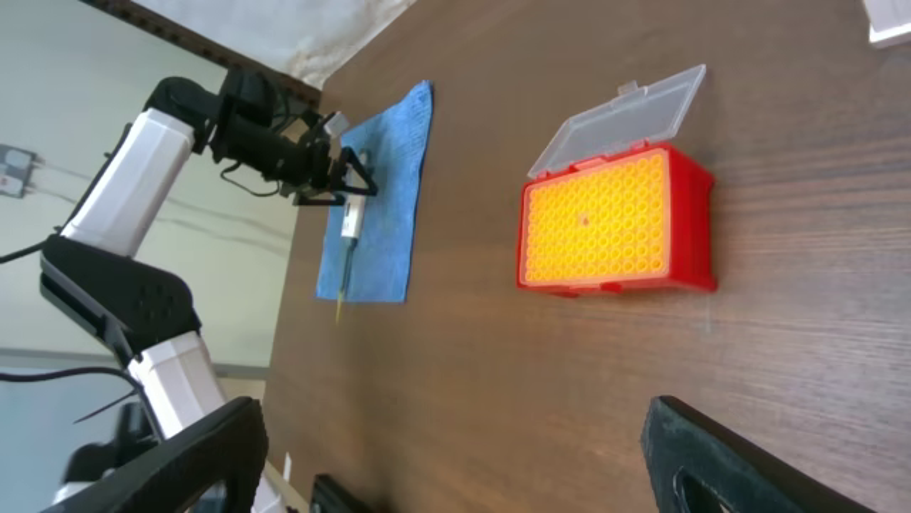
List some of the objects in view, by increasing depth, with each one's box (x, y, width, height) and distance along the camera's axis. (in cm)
red pipette tip box: [517, 66, 200, 230], 30.5 cm
white plastic object: [528, 64, 178, 114], 34.1 cm
blue cloth: [316, 81, 117, 221], 69.2 cm

